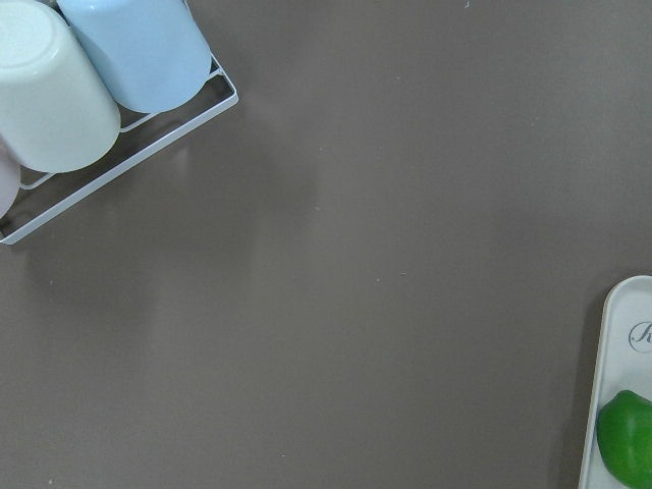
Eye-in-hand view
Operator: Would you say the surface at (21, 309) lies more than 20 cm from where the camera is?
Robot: Yes.
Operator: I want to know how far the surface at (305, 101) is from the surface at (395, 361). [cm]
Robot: 23.3
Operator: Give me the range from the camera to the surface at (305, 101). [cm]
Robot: 41.1
